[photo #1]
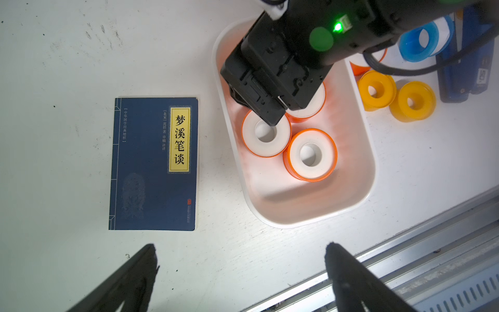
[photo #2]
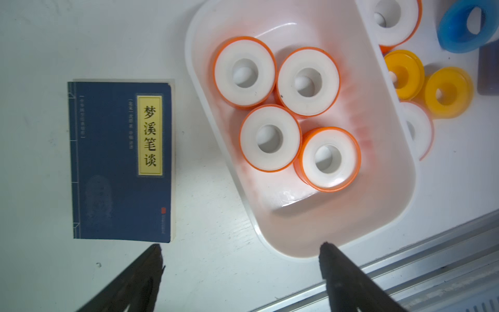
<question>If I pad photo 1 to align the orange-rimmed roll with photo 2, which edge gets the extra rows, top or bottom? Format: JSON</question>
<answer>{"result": "bottom"}</answer>
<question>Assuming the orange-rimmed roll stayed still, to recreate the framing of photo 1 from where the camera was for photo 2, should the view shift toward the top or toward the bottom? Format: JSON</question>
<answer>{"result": "toward the top"}</answer>
